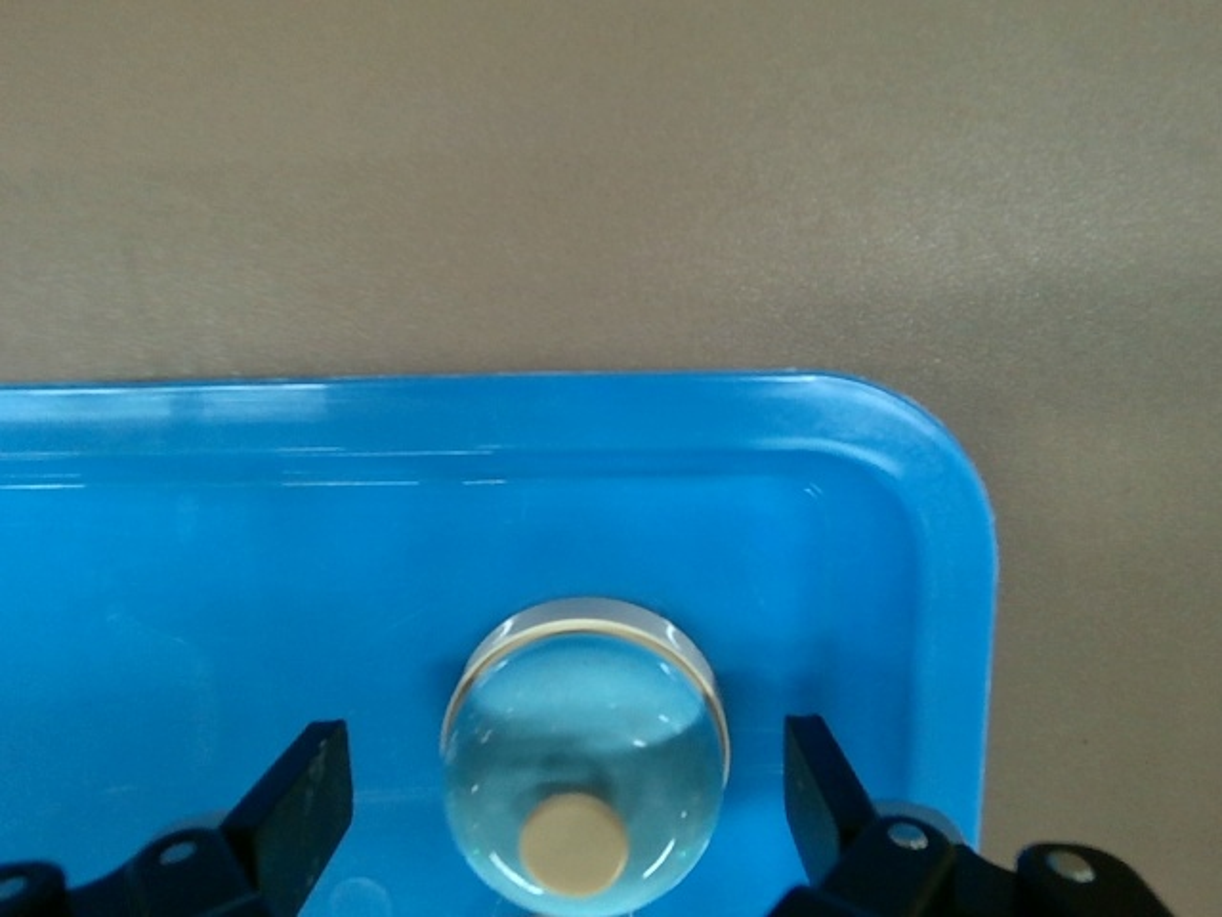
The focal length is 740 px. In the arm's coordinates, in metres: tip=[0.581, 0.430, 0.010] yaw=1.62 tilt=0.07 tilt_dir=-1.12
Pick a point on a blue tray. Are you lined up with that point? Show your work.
Blue tray: pixel (239, 562)
Spot straight below the gripper: (566, 730)
Gap right in the image ≈ -0.076 m
Gap up in the image ≈ 0.036 m
Image right, in the arm's axes = (cos(yaw), sin(yaw)) = (cos(1.62), sin(1.62)) = (-0.049, 0.999)
Image up, in the arm's axes = (-sin(yaw), cos(yaw)) = (-0.999, -0.049)
Move = gap right * image right + gap up * image up = -0.076 * (-0.049, 0.999) + 0.036 * (-0.999, -0.049) = (-0.032, -0.078) m
Goal = tip + move = (0.581, 0.430) + (-0.032, -0.078) = (0.549, 0.352) m
Length of the move = sqrt((-0.032)^2 + (-0.078)^2) = 0.084 m
Lined up (within 0.02 m)? 0.084 >= 0.02, so no
